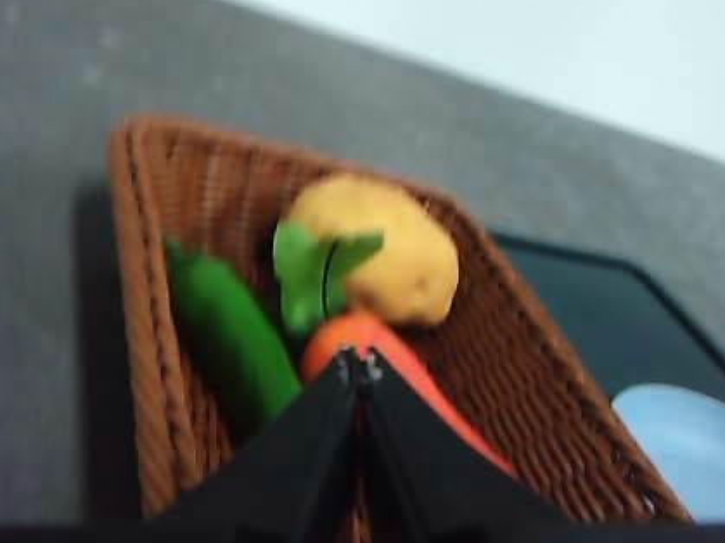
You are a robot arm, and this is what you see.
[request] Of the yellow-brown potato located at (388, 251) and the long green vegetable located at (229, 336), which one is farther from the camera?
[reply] the yellow-brown potato
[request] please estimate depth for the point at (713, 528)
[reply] roughly 2.3in
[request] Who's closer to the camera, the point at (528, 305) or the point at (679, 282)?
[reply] the point at (528, 305)
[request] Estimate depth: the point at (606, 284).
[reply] roughly 23.3in
